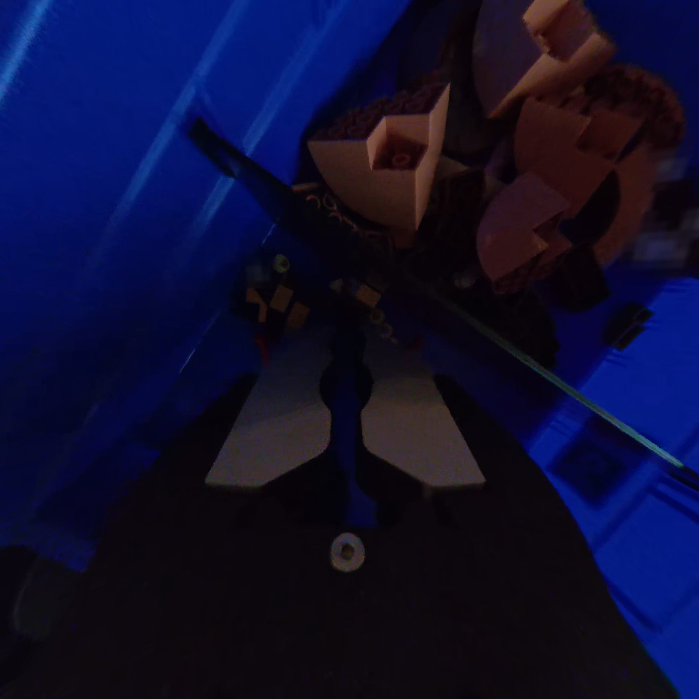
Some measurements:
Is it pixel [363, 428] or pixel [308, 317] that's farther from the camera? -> My answer is pixel [308, 317].
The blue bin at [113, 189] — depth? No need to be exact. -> Depth: 6 cm.
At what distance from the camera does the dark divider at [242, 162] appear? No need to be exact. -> Somewhere near 6 cm.
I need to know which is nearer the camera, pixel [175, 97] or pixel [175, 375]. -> Pixel [175, 97] sits closer.
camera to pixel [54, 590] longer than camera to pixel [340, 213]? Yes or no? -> yes
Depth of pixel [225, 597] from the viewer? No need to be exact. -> Close to 4 cm.
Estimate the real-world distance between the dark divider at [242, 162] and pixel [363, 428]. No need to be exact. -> It's about 7 cm.
